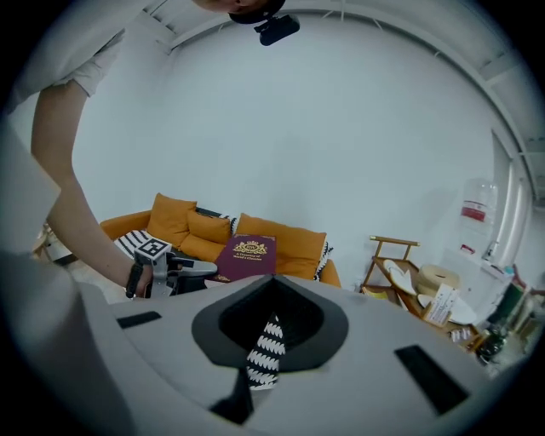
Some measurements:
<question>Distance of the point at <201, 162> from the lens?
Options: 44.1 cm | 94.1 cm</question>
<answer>94.1 cm</answer>
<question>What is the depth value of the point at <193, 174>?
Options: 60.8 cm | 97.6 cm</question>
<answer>97.6 cm</answer>
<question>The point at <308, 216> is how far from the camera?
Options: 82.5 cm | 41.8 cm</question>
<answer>82.5 cm</answer>
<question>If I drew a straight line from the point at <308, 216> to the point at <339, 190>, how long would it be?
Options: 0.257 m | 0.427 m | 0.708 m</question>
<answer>0.257 m</answer>
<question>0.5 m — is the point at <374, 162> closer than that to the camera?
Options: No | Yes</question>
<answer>No</answer>
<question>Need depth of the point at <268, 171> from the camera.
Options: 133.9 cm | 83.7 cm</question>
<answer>83.7 cm</answer>
